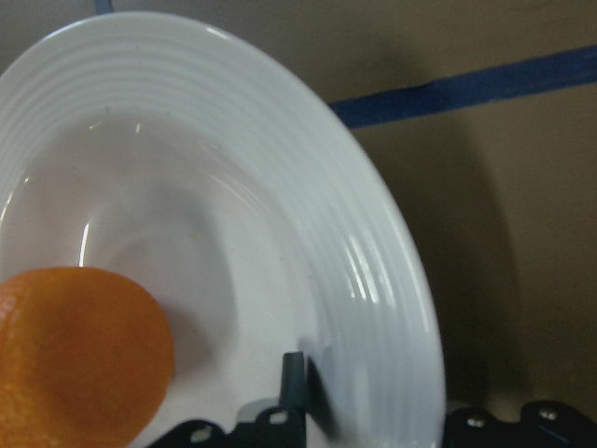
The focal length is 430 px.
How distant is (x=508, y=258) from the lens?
127mm

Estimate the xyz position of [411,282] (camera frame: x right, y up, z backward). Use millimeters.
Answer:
(26, -14, -103)

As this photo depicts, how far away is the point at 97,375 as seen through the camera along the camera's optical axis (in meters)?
0.130

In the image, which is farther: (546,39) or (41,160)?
(41,160)

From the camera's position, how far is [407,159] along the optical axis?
0.445 ft

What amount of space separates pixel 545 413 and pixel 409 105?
0.299ft

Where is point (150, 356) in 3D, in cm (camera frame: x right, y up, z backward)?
(-5.1, -4.5, -14.8)

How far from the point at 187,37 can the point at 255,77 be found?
2.7 cm

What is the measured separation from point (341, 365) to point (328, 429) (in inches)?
0.80

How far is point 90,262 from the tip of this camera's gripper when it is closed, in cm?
11.1

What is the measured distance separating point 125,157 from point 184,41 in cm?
5.2

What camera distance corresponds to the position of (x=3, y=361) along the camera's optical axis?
0.121 meters

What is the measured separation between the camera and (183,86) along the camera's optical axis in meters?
0.133

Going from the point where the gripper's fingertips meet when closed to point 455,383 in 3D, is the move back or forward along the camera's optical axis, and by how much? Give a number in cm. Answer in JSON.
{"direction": "back", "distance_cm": 2.3}

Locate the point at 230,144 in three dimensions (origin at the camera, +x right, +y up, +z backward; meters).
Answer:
(-0.021, 0.024, -0.132)

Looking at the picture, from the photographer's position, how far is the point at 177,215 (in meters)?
0.162

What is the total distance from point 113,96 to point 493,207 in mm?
128

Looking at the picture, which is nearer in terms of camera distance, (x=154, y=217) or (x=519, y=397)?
(x=519, y=397)

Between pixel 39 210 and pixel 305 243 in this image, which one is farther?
pixel 39 210

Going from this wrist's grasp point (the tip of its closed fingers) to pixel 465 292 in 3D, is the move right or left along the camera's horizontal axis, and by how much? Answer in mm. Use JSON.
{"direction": "right", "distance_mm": 39}

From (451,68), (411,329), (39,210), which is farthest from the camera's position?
(39,210)

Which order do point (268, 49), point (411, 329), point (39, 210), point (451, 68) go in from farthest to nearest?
point (39, 210), point (268, 49), point (451, 68), point (411, 329)

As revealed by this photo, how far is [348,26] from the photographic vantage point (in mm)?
139

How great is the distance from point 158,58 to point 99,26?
26 millimetres

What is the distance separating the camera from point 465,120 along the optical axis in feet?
0.419

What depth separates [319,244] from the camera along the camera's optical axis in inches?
4.73

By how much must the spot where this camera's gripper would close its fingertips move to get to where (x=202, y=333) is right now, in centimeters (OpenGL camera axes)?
(-4.9, 1.6, -0.5)
